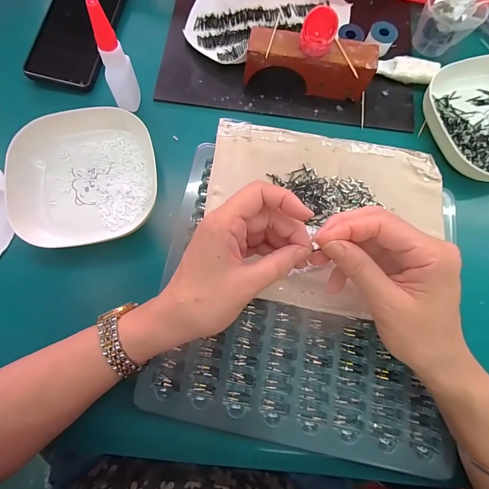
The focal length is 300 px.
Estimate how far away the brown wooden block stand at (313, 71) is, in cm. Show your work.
Opposite edges: (246, 55), (374, 75)
True size ~ 14.0 cm
Size in pixels = sqrt((374 - 246)**2 + (75 - 55)**2) = 130 px
Depth = focal length * true size / size in pixels = 300 * 14.0 / 130 = 32.3 cm
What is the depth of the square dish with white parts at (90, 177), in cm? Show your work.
Opposite edges: (4, 179), (157, 180)
True size ~ 15.6 cm
Size in pixels = sqrt((157 - 4)**2 + (180 - 179)**2) = 153 px
Depth = focal length * true size / size in pixels = 300 * 15.6 / 153 = 30.6 cm
